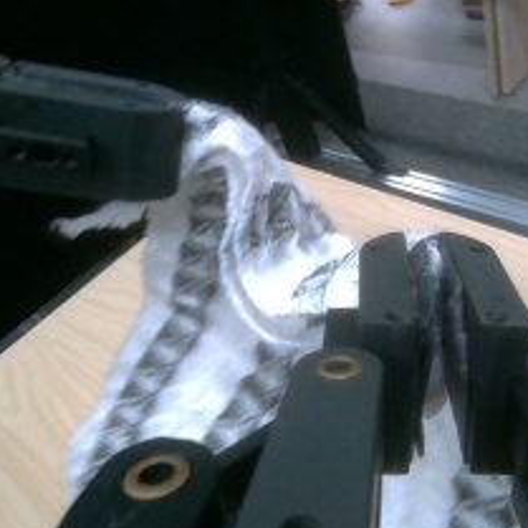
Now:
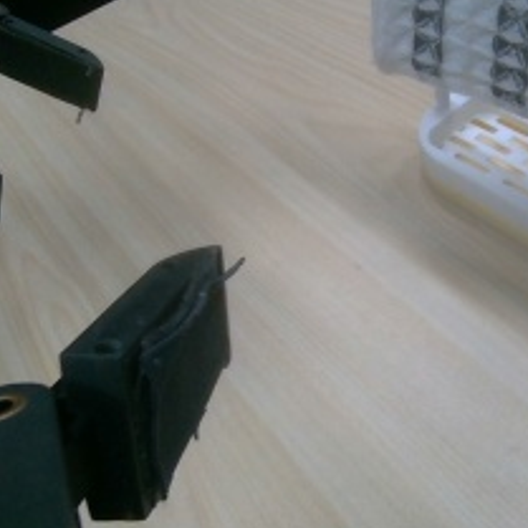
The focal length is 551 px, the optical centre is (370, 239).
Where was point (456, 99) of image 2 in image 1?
out of view
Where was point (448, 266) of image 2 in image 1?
out of view
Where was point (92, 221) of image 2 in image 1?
out of view
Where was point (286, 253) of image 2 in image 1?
out of view
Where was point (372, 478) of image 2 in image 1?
out of view
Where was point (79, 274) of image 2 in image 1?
out of view
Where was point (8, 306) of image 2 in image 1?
out of view
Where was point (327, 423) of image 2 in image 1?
out of view
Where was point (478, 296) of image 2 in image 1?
out of view
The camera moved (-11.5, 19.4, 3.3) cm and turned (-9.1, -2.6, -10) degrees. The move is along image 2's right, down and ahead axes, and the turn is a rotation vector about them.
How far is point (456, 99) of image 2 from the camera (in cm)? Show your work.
Same point in image 1: out of view, so can't triangulate
Estimated depth ≈ 29.5 cm
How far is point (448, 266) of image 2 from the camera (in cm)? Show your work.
Same point in image 1: out of view, so can't triangulate
Estimated depth ≈ 26.2 cm
